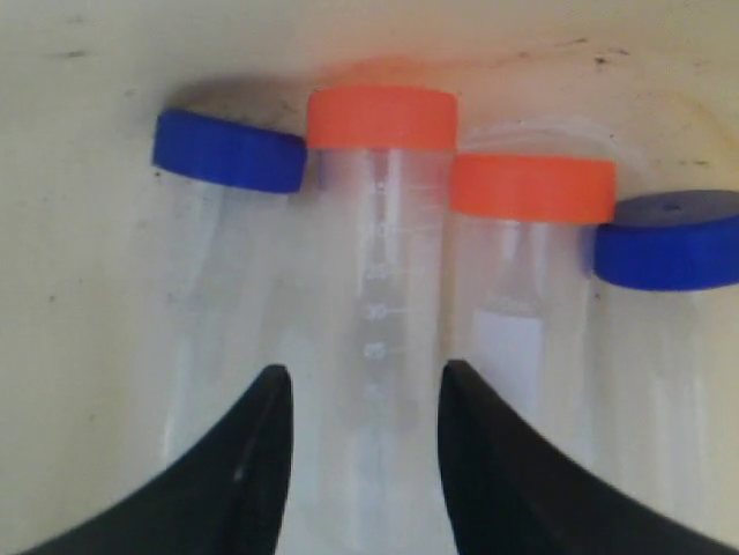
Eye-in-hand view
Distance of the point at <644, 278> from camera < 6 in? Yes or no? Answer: Yes.
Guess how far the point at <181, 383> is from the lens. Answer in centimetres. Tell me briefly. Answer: The point at <181, 383> sits 15.2 cm from the camera.
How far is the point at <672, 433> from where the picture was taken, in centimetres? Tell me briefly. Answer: From the viewpoint of this photo, the point at <672, 433> is 14.1 cm away.
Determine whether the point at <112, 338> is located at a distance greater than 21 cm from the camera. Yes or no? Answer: No.
